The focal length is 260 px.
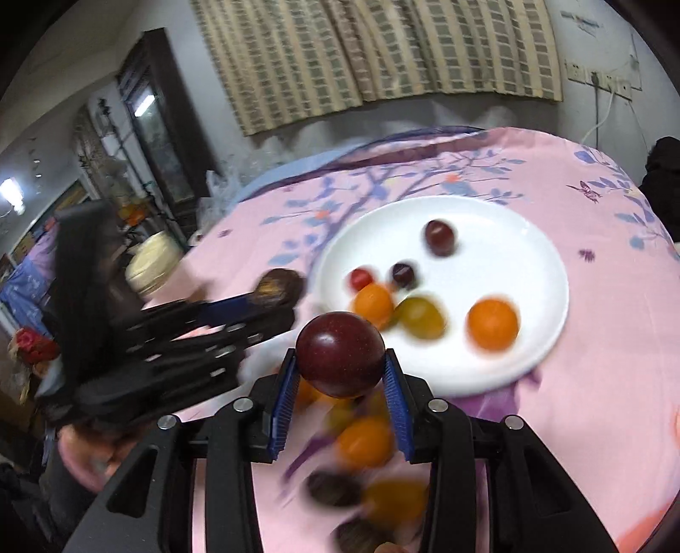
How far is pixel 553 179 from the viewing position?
322mm

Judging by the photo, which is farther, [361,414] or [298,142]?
[298,142]

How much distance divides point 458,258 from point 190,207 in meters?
1.758

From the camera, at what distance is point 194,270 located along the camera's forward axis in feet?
1.447

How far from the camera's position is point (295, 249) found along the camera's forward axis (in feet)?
1.248

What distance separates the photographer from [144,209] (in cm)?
186.3

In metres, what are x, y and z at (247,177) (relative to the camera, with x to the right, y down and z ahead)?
(-0.458, -0.546, 1.137)

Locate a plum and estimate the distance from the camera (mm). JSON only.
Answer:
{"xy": [340, 354], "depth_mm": 103}

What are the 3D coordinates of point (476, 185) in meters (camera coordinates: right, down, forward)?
(0.217, -0.168, 0.358)

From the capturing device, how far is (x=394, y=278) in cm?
25.0

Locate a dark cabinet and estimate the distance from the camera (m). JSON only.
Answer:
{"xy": [157, 123], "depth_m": 1.056}

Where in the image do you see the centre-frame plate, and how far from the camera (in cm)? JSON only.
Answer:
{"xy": [544, 264], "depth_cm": 20.7}

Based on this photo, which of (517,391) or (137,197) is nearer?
(517,391)

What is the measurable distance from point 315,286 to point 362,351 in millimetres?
157

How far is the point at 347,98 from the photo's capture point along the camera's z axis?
752 mm

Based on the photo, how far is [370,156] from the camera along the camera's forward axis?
50.2 cm

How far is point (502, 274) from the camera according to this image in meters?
0.235

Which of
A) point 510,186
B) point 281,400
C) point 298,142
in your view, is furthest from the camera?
point 298,142

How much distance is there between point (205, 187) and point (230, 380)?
1.645m

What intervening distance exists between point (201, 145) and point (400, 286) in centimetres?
162.5
